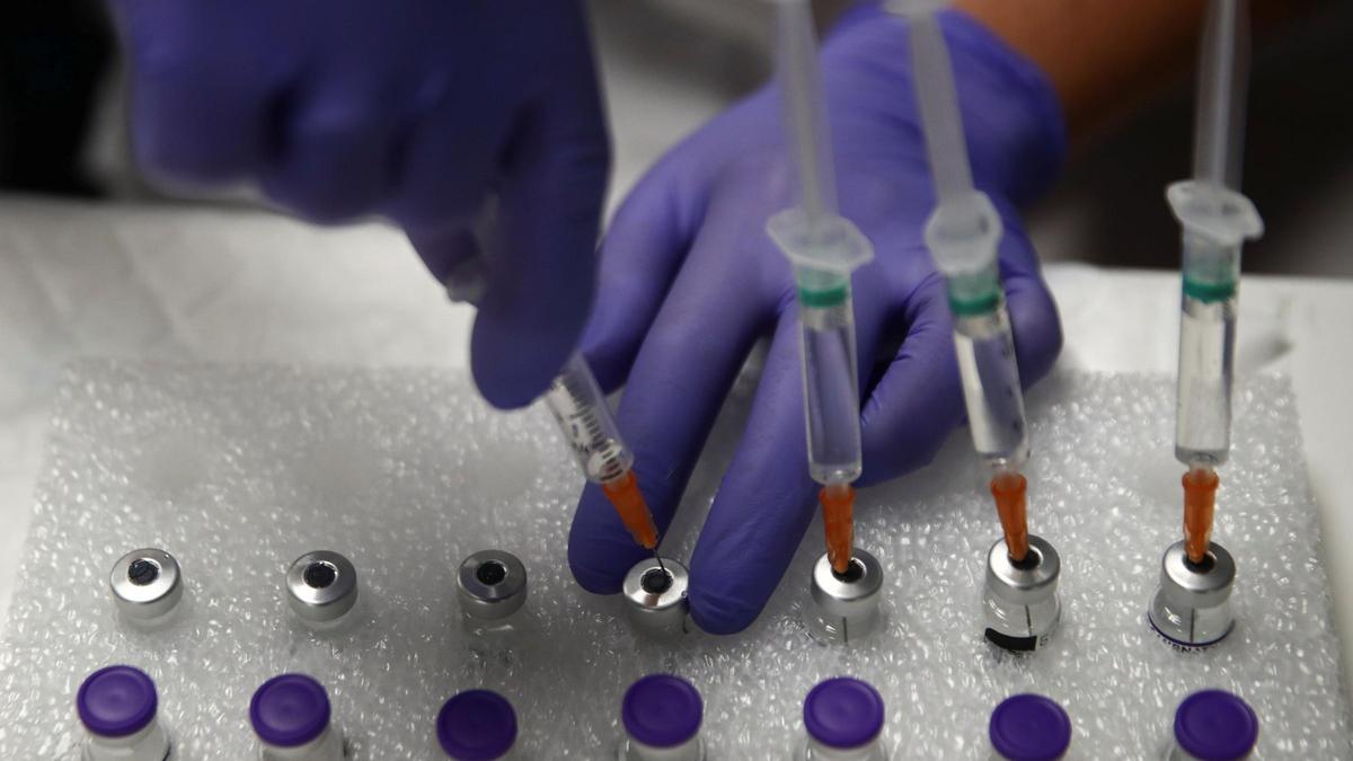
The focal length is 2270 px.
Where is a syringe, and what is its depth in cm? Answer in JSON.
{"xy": [582, 423], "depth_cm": 42.3}
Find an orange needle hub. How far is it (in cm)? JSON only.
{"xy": [1199, 511], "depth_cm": 42.3}
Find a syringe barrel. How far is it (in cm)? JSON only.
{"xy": [1206, 350], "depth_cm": 41.0}
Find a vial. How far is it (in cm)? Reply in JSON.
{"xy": [1022, 596], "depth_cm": 42.6}
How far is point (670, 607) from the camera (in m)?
0.436
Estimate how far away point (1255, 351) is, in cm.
50.6
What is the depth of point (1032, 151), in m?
0.542
